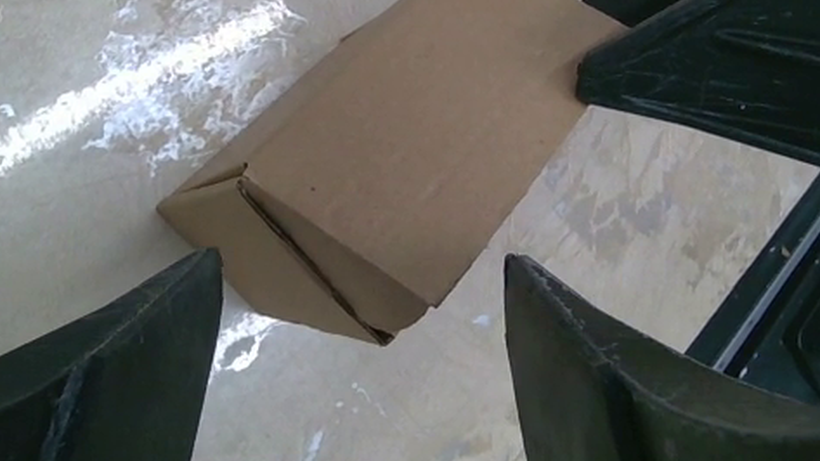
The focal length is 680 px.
the box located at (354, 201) distance from fingertips: 1.8 centimeters
